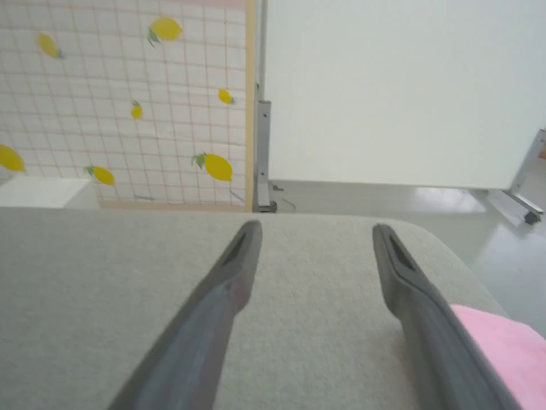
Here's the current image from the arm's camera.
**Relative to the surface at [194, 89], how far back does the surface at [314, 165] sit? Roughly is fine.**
32 centimetres

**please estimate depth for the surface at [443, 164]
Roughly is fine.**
108 centimetres

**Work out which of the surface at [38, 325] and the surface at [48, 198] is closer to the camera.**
the surface at [38, 325]

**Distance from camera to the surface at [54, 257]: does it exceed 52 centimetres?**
no

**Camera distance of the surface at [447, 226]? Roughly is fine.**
104 centimetres

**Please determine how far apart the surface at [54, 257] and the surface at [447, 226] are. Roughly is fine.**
117 centimetres

